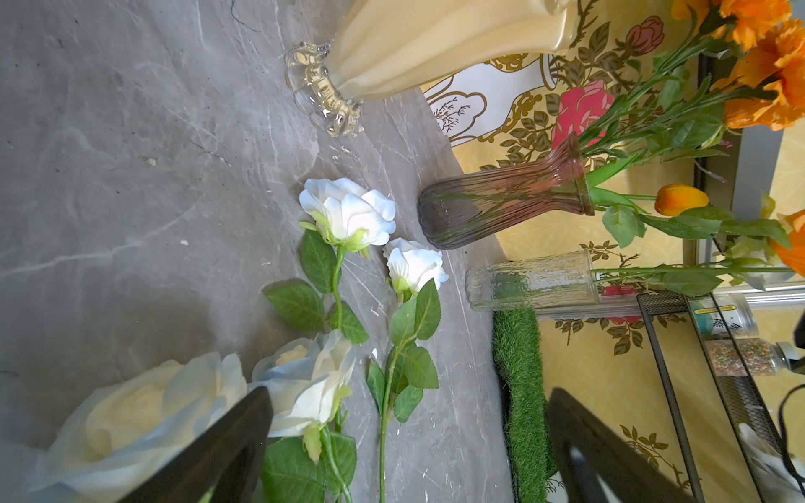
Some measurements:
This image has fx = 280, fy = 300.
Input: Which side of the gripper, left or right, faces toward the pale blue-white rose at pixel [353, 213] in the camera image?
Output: left
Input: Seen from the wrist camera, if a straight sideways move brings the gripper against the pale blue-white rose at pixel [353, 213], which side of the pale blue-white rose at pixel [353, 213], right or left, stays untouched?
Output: left
